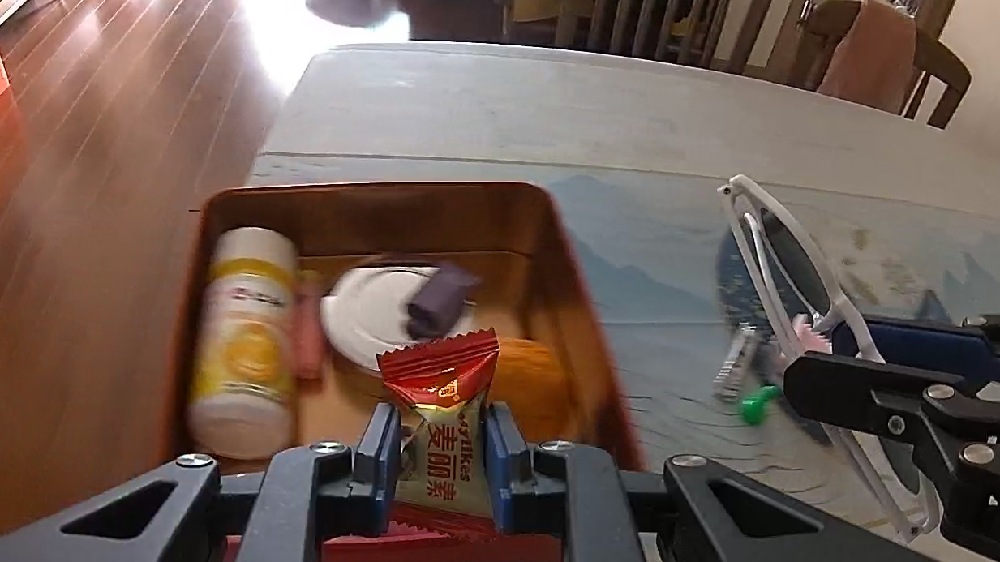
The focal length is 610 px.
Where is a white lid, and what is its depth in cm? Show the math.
Location: (366, 318)
Endpoints: (327, 297), (405, 320)
Apparent size = sqrt((405 - 327)^2 + (320 - 297)^2) = 81 px
Actual size: about 4.1 cm
Distance = focal length * actual size / apparent size = 610 * 4.1 / 81 = 30.9 cm
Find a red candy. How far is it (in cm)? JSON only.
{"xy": [441, 423], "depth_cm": 14.8}
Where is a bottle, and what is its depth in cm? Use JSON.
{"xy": [245, 342], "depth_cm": 25.0}
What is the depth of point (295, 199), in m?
0.310
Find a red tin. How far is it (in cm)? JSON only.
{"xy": [577, 285], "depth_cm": 27.9}
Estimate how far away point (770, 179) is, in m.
0.460
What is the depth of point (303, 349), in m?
0.286
